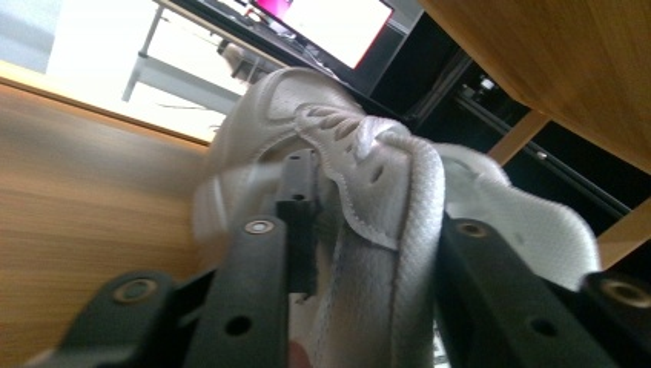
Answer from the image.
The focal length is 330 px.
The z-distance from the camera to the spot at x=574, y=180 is 40 inches.
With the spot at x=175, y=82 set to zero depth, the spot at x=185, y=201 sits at -56 inches.
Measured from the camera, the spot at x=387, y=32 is 58 inches away.
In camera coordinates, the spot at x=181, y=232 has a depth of 7 inches.
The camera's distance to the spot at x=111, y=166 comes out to 7 inches.
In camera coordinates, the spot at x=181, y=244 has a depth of 7 inches.
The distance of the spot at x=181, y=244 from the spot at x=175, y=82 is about 66 inches.
